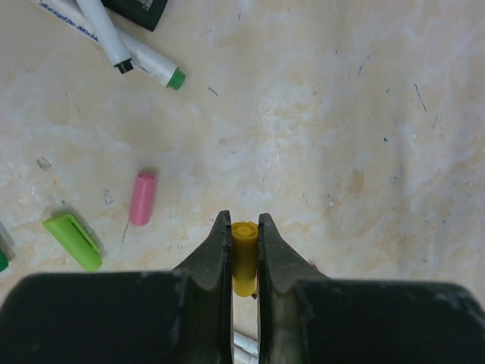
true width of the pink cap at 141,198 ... 1.3 centimetres.
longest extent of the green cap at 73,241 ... 4.2 centimetres.
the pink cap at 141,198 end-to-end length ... 3.5 centimetres.
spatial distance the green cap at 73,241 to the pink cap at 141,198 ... 4.8 centimetres.
